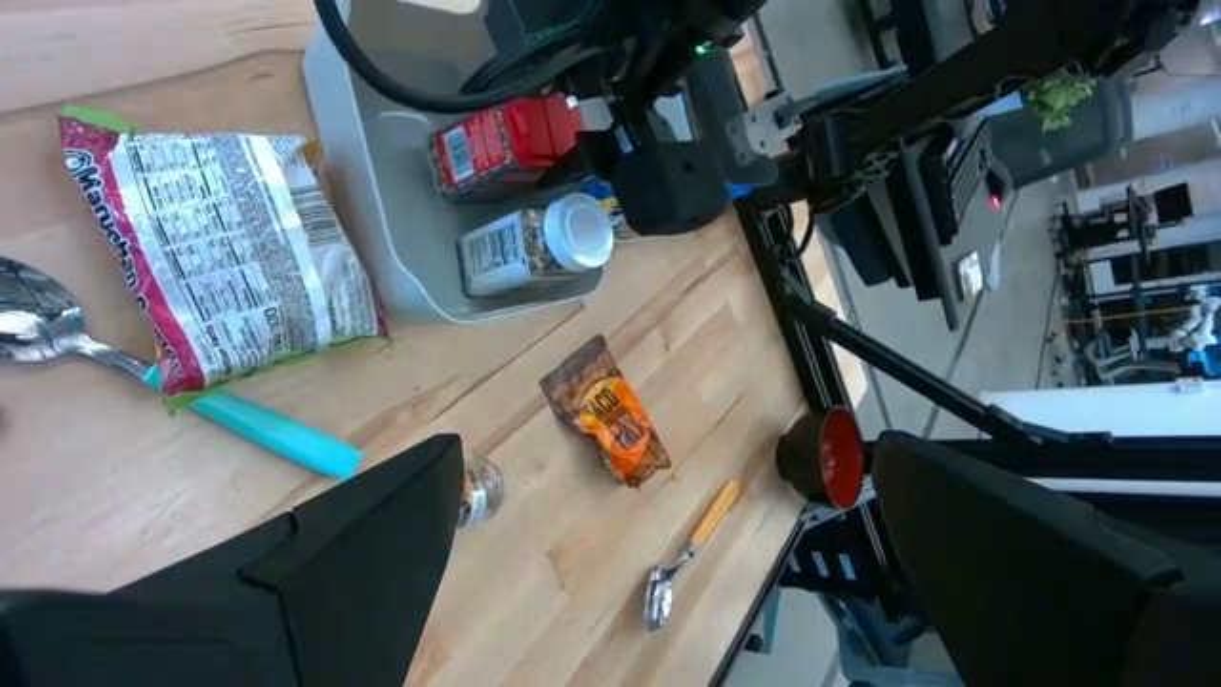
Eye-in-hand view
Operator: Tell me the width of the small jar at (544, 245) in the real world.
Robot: 0.045 meters
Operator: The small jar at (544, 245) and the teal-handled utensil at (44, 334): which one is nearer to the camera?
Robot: the teal-handled utensil
